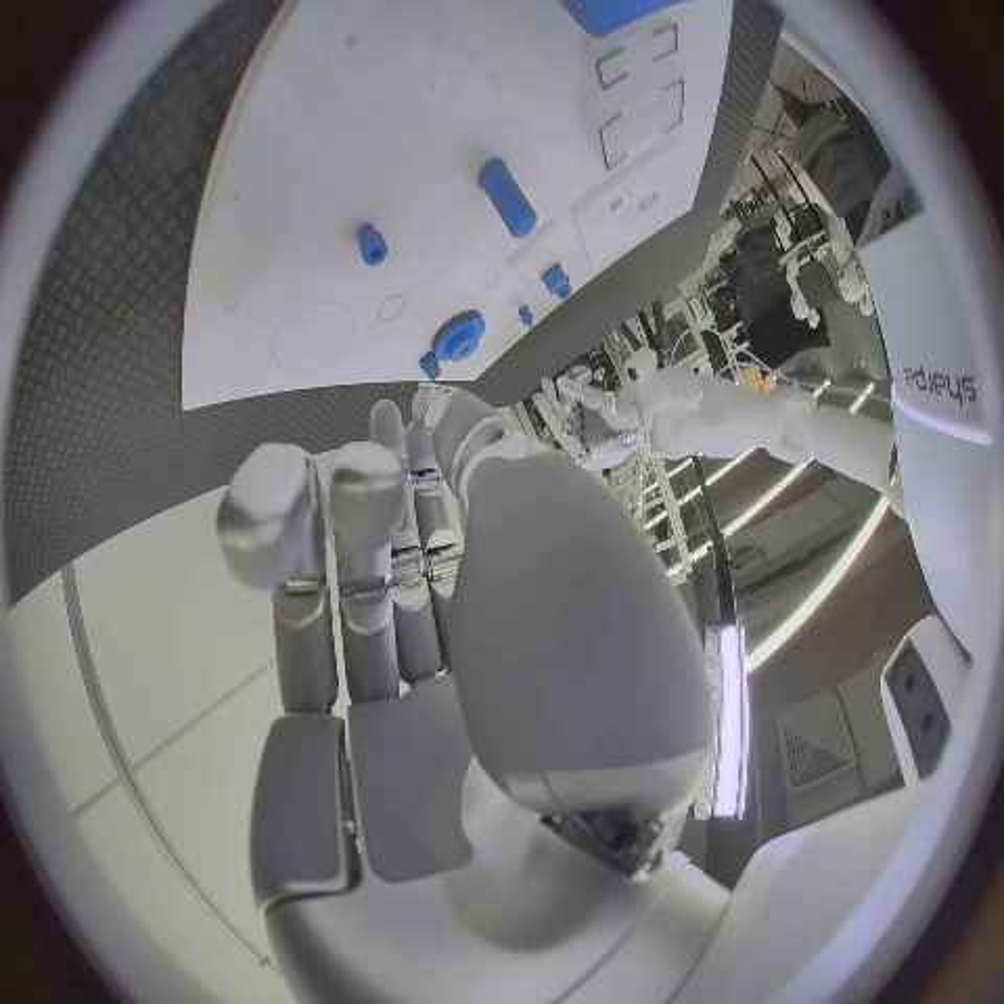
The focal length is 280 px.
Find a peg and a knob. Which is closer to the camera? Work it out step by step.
Peg: pixel (503, 193), depth ≈ 11.3 cm
Knob: pixel (461, 337), depth ≈ 27.0 cm
Depths: 11.3 < 27.0
Answer: peg
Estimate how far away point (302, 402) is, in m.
0.23
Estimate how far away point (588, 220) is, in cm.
19.9
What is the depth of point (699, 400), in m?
0.32
